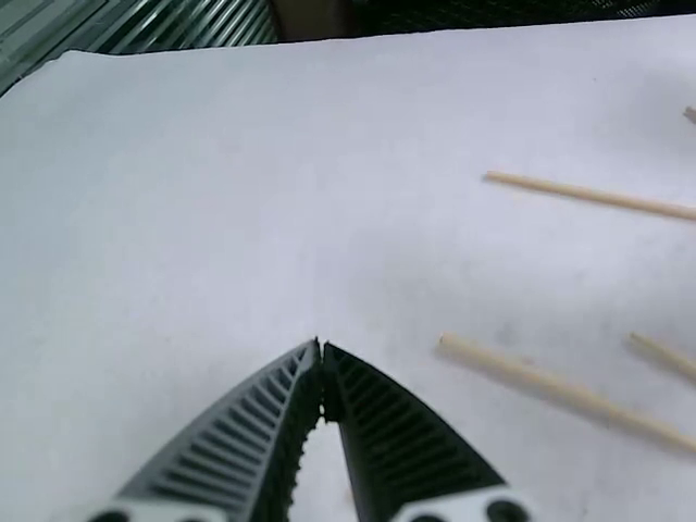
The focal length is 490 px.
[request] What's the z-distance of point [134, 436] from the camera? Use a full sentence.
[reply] Point [134, 436] appears at a camera distance of 23.6 centimeters.
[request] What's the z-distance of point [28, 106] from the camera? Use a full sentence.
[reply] Point [28, 106] appears at a camera distance of 48.6 centimeters.
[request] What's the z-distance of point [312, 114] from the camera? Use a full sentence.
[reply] Point [312, 114] appears at a camera distance of 38.0 centimeters.
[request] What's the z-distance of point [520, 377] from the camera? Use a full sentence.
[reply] Point [520, 377] appears at a camera distance of 21.8 centimeters.
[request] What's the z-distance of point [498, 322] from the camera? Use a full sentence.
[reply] Point [498, 322] appears at a camera distance of 23.8 centimeters.
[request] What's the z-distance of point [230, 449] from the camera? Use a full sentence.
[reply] Point [230, 449] appears at a camera distance of 9.1 centimeters.
